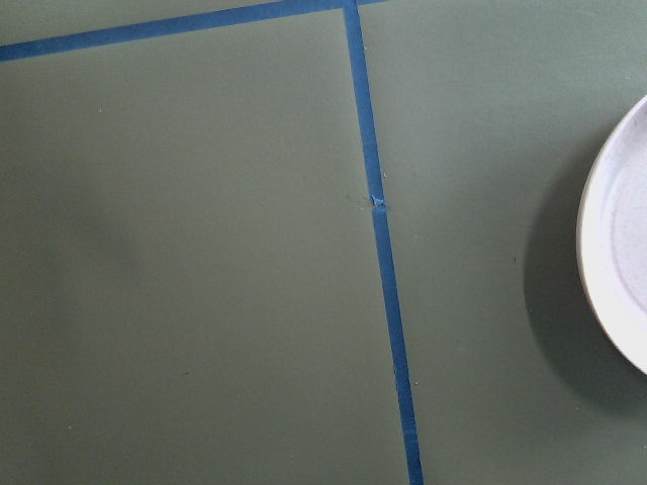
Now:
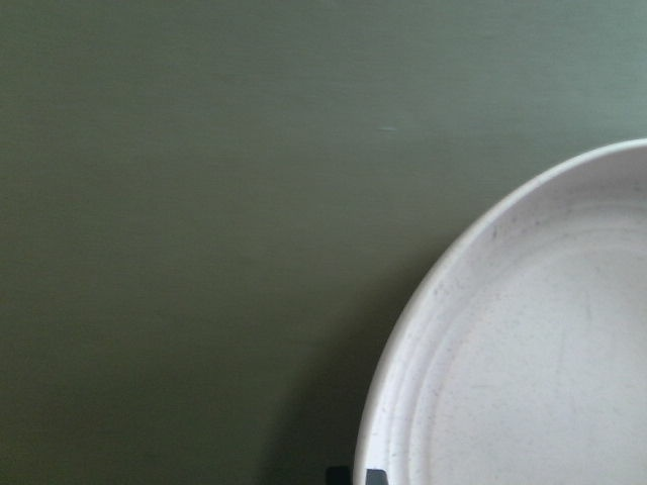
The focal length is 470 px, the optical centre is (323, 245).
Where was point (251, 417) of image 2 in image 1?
[531, 234]
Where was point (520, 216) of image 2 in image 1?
out of view
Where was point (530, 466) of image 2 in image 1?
out of view
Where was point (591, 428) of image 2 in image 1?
out of view
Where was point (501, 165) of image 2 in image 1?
out of view
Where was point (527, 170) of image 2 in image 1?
out of view
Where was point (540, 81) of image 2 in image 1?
out of view
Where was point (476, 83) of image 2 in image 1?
out of view
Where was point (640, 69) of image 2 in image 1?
out of view
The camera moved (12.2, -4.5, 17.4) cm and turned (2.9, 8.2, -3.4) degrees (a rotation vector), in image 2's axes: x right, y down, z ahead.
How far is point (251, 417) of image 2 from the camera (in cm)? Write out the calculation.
Match in image 1: (531, 234)
Lens distortion: small
With the camera's turn undone = (531, 234) rotated by (-2.9, -8.2, 3.4) degrees = (455, 268)
Shift in x = 455 − 251 = 204 px
Pixels from centre = 455 − 323 = 132 px
Depth = (focal length × move right − pixels from centre × move ahead) ÷ shift = (470 × 12.2 − 132 × 17.4) ÷ 204 = (5734 − 2296.8) ÷ 204 = 3437.2 ÷ 204 = 16.8 cm
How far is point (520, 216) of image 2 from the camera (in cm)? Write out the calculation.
Match in image 1: out of view, so can't triangulate
Depth by eye ≈ 16.9 cm
